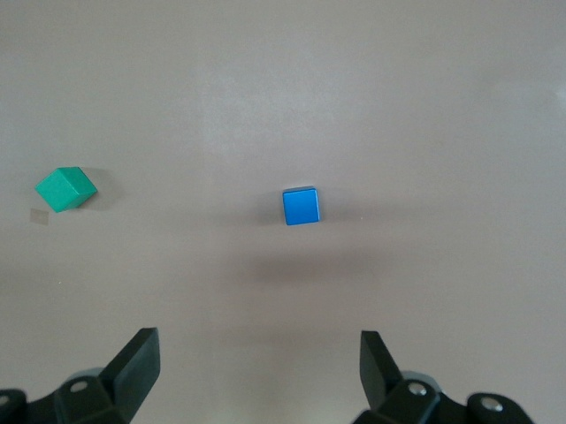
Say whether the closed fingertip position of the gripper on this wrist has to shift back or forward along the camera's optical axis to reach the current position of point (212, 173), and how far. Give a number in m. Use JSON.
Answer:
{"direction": "forward", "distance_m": 0.378}

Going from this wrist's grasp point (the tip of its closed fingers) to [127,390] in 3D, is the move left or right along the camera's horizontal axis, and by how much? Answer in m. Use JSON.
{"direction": "left", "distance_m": 0.045}

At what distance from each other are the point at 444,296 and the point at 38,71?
0.74m

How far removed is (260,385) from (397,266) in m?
0.32

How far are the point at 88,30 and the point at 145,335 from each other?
1.778 feet

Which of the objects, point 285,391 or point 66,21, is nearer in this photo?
point 66,21

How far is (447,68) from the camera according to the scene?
50.9 centimetres

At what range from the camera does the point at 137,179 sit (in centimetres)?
54.5

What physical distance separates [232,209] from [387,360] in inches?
17.84

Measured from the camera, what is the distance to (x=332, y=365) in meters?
0.60

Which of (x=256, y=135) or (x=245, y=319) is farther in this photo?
(x=245, y=319)

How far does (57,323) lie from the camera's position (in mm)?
593

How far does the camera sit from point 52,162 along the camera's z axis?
0.54 meters

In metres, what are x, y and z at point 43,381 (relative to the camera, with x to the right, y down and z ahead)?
(-0.437, 0.304, 0.613)

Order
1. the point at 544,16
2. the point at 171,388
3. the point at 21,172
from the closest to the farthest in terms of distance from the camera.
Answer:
the point at 544,16 → the point at 21,172 → the point at 171,388

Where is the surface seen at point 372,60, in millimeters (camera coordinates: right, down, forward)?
(131, -229, 508)

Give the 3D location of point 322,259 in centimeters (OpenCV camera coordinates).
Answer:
(6.1, 7.6, 56.5)

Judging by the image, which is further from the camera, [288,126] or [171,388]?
[171,388]

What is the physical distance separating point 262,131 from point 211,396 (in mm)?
476

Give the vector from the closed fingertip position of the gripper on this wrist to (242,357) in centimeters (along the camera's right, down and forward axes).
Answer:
(-6.4, 19.4, 43.6)

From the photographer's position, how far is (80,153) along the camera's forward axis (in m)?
0.54

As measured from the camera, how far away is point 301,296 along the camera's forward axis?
57.8 cm

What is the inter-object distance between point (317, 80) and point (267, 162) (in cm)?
14.4

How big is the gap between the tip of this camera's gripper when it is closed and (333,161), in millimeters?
407

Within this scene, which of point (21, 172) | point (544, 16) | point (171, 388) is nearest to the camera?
point (544, 16)

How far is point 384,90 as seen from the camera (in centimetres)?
51.6

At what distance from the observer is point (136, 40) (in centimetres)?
50.7
